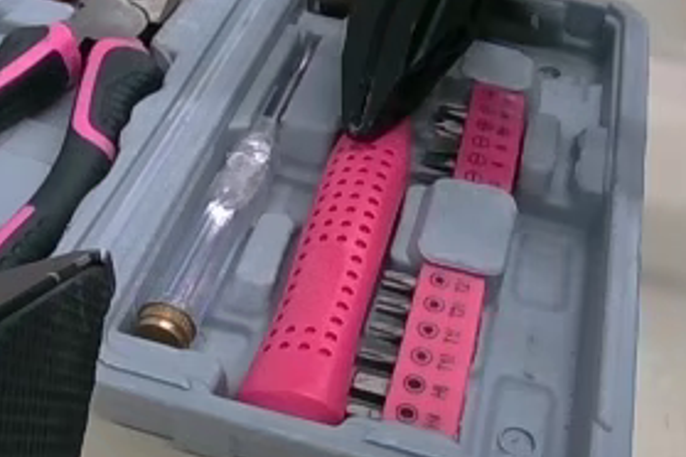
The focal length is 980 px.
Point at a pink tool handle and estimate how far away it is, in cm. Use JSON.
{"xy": [298, 377], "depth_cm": 20.4}
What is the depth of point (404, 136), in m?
0.266
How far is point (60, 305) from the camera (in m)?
0.085
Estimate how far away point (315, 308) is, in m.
0.218
